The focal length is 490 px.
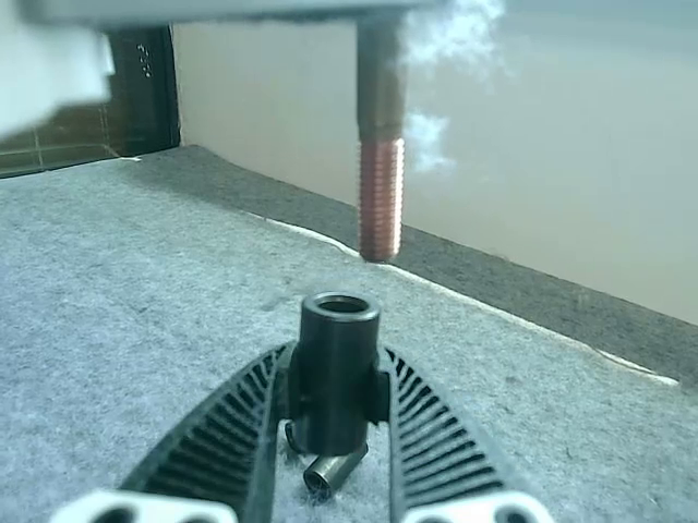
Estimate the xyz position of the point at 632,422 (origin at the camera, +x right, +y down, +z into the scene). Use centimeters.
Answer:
(17.1, 10.1, 31.3)

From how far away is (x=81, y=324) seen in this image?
0.356 metres

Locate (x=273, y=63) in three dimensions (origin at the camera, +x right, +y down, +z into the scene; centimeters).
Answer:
(-10.8, -24.4, 60.4)

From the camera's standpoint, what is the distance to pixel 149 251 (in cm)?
46.0

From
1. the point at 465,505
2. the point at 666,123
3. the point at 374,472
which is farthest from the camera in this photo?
the point at 666,123

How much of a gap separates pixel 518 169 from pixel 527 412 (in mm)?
248

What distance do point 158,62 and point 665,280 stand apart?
66.8cm

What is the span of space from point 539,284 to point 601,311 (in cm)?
5.7

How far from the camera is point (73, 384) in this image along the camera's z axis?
0.302m

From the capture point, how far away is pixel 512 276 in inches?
18.66

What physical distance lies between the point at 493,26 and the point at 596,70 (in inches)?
3.86

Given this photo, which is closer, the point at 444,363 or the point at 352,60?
the point at 444,363

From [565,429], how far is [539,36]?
0.320m

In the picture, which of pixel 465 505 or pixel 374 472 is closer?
pixel 465 505

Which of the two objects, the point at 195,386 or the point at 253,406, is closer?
the point at 253,406

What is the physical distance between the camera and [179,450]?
0.281 feet

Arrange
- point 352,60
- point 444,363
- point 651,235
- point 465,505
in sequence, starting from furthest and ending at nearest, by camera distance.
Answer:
point 352,60
point 651,235
point 444,363
point 465,505

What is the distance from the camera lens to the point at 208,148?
0.735m

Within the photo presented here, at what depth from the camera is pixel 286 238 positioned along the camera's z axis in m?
0.506

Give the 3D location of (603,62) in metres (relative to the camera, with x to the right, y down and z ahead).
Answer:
(0.197, -0.162, 0.401)

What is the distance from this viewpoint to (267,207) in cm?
57.5

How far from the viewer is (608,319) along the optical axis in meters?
0.417

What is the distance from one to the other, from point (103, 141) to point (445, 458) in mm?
736
